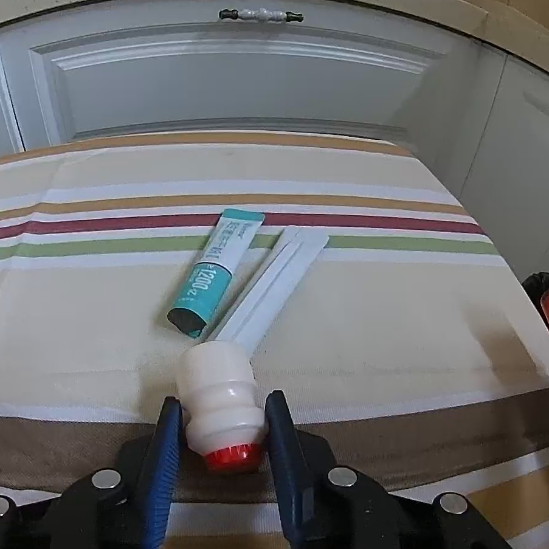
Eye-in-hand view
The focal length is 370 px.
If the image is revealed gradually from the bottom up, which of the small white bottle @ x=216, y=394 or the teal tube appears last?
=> the teal tube
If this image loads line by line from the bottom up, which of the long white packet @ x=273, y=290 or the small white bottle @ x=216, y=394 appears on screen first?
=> the small white bottle
